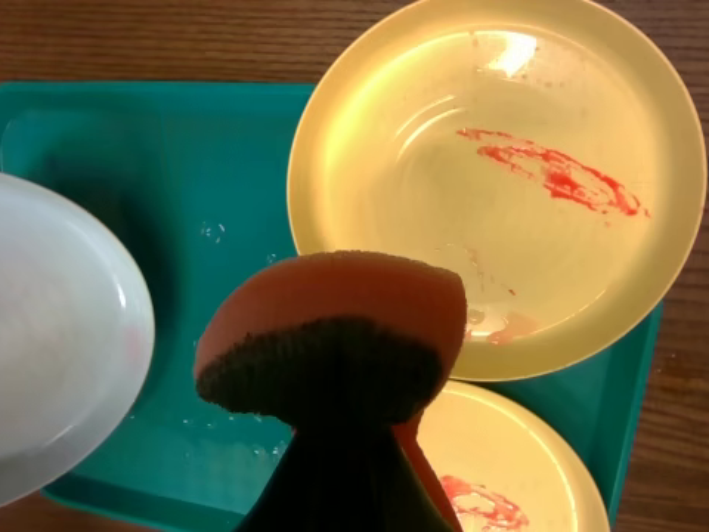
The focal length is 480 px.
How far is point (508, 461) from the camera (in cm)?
27.0
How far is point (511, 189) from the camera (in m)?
0.23
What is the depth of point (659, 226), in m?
0.21
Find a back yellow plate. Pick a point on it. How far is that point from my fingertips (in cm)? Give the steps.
Where the fingertips would meet: at (341, 440), depth: about 9.5 cm
Back yellow plate: at (495, 176), depth: about 23.5 cm
Ahead = object depth - fingertip depth = 23.5 - 9.5 = 14.0 cm
Right of the fingertips: about 7.5 cm
Down from the fingertips: about -7.8 cm
Straight-line distance = sqrt(ahead^2 + right^2 + down^2) = sqrt(14.0^2 + 7.5^2 + (-7.8)^2) = 17.7 cm
